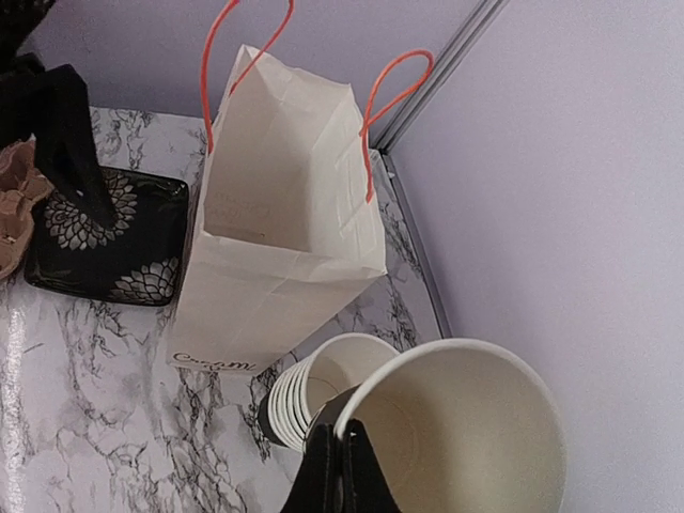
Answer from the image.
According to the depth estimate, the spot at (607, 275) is 37.2 cm from the camera.
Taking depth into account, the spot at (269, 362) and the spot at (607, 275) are 41.7 cm apart.
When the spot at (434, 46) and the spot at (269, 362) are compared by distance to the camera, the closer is the spot at (269, 362).
